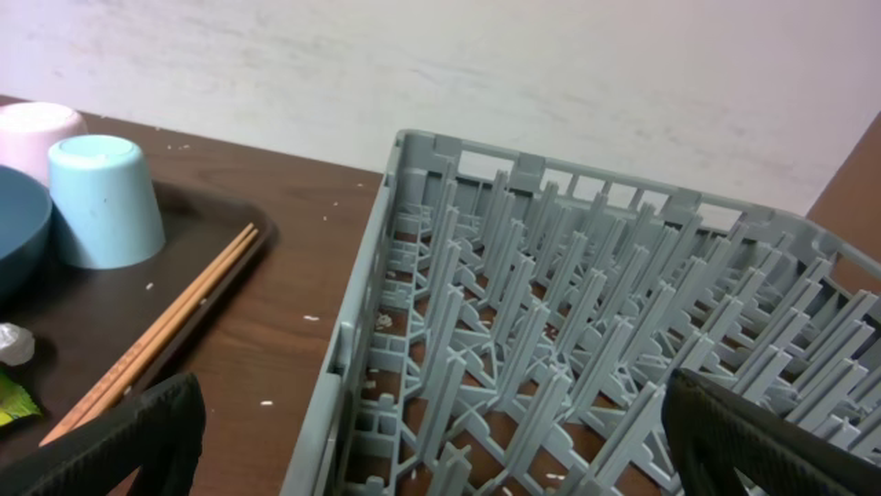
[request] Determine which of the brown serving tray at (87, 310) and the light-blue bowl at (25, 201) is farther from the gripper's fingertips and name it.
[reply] light-blue bowl
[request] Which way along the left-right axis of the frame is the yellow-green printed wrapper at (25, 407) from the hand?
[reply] left
